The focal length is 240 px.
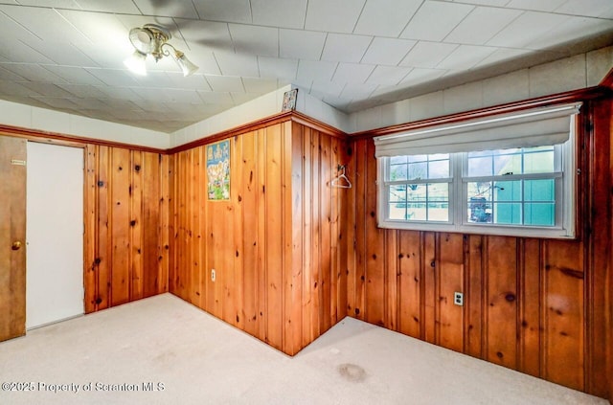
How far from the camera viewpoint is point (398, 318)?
8.15 feet

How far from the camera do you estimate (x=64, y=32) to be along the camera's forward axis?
1.43 metres

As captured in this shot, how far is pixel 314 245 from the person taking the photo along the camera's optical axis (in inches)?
92.3

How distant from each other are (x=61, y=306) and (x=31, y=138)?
1893mm

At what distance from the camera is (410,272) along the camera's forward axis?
2.42 m

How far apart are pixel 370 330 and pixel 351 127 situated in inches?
89.5

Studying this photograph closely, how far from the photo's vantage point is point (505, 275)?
1984mm

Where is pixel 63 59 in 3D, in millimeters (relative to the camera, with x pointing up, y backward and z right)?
(1029, -1707, -1751)

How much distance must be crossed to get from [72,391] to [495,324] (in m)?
3.33

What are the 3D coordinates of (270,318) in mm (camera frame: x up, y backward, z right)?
(-1091, -2229, -338)

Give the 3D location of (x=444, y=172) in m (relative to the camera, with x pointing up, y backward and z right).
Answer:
(0.29, -2.30, 1.35)

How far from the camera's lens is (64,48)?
62.2 inches

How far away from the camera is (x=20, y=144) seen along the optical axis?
2.45 metres

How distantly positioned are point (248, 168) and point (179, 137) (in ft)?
5.73

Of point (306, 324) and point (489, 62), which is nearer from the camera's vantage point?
point (489, 62)

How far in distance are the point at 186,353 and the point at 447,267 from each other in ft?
8.26

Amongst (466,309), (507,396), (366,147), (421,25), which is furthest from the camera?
(366,147)

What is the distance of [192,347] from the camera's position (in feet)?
7.26

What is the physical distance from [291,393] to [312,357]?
0.43 metres

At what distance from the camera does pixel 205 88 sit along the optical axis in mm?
2178

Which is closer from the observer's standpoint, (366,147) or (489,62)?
(489,62)

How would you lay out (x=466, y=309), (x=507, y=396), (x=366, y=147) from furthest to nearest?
(x=366, y=147) > (x=466, y=309) > (x=507, y=396)

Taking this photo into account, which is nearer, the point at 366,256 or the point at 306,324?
the point at 306,324
